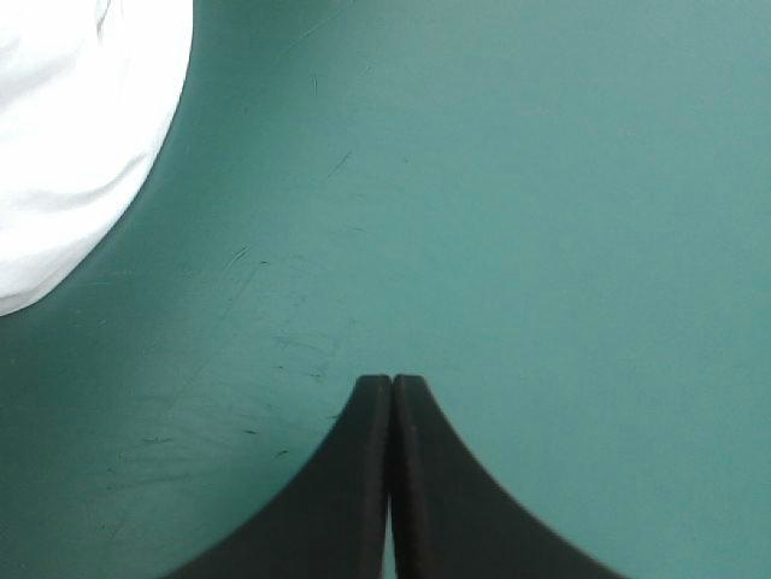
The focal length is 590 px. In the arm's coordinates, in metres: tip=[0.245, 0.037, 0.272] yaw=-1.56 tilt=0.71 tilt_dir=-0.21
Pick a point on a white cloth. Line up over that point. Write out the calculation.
White cloth: pixel (92, 69)
Where the gripper would land: (312, 443)
Offset right in the picture ≈ -0.132 m
Offset up in the picture ≈ 0.191 m
Picture right, in the arm's axes = (cos(yaw), sin(yaw)) = (cos(-1.56), sin(-1.56)) = (0.011, -1.000)
Picture up, in the arm's axes = (-sin(yaw), cos(yaw)) = (1.000, 0.011)
Move = offset right · picture right + offset up · picture up = -0.132 · (0.011, -1.000) + 0.191 · (1.000, 0.011) = (0.190, 0.134) m
Goal = tip + move = (0.245, 0.037) + (0.190, 0.134) = (0.435, 0.171) m
Length of the move = √(0.190² + 0.134²) = 0.232 m
Lined up to begin with (within 0.02 m)? 0.232 ≥ 0.02, so no
